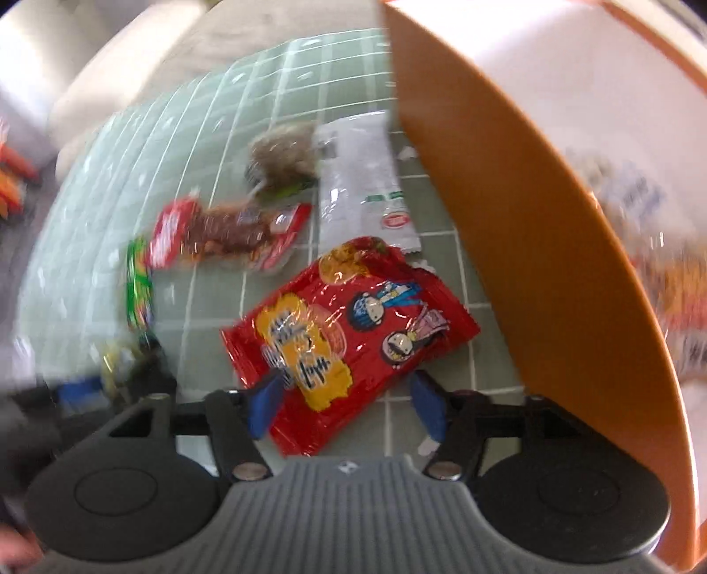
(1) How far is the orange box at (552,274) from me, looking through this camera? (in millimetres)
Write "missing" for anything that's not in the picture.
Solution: approx. 98 millimetres
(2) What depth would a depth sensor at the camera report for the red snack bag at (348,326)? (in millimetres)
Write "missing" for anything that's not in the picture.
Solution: approx. 148 millimetres
